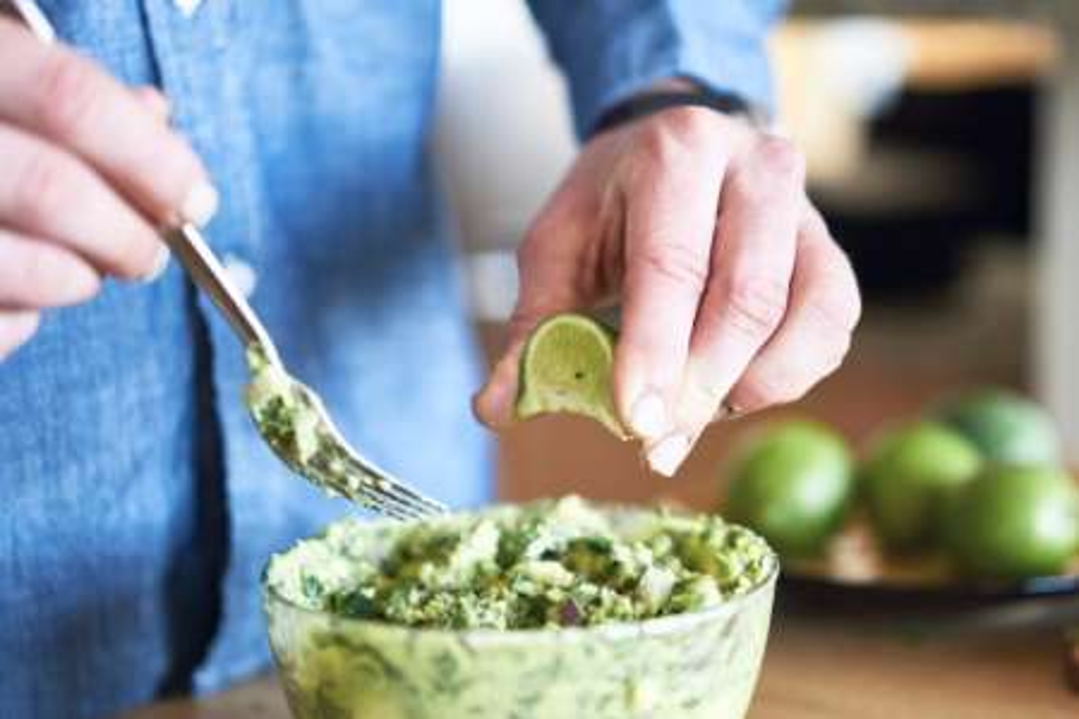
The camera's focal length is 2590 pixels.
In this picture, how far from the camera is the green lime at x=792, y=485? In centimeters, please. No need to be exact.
roughly 104 cm
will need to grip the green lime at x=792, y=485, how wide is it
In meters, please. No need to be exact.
roughly 0.05 m
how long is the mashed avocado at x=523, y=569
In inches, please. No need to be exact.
roughly 6 in
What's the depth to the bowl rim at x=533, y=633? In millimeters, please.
roughly 710 mm
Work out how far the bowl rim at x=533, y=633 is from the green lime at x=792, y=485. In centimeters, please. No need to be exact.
roughly 35 cm
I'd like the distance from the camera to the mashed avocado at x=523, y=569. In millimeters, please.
roughly 785 mm
